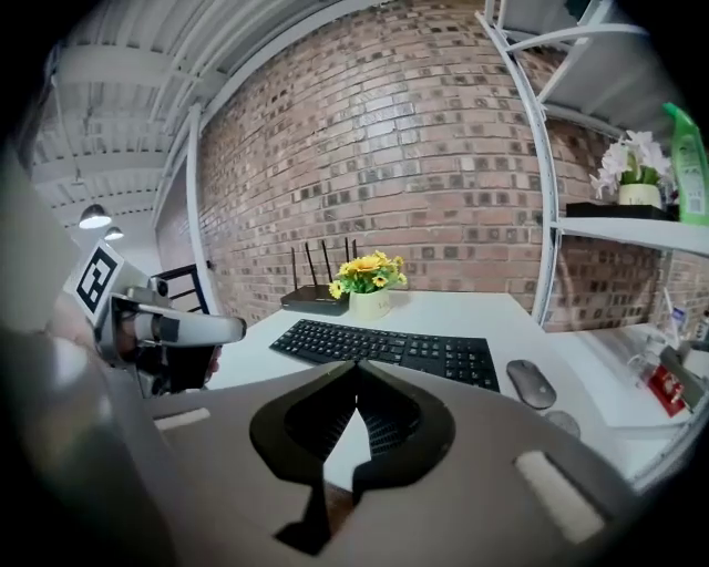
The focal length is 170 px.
keyboard pixel = (388,347)
the point at (342,136) distance to camera (cm) = 56.5
